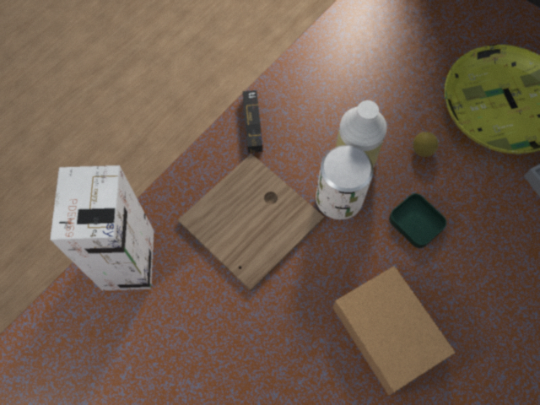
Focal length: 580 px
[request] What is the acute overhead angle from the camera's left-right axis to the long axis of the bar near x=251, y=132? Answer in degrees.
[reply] 84 degrees
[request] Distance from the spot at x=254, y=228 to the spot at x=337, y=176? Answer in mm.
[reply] 160 millimeters
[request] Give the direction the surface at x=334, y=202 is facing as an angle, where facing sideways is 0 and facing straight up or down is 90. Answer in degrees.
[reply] 0 degrees
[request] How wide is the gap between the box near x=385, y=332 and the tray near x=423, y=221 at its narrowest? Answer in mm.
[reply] 60 millimeters
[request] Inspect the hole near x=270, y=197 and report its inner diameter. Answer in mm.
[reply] 22 millimeters
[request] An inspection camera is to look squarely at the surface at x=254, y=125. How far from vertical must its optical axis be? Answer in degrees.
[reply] 0 degrees
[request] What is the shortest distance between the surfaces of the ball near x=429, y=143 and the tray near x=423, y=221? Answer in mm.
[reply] 67 millimeters
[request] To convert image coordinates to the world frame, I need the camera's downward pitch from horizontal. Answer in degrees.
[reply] 66 degrees
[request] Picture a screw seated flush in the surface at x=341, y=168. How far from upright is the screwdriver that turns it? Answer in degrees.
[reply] 0 degrees
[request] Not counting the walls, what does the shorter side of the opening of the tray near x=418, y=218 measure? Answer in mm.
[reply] 60 millimeters
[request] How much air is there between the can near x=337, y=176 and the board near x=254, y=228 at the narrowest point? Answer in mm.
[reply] 5 millimeters
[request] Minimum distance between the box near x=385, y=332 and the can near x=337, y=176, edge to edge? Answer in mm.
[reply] 104 millimeters
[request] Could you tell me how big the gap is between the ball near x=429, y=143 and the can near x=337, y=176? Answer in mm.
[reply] 108 millimeters
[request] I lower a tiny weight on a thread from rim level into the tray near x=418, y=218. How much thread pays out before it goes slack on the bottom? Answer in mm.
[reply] 15 millimeters
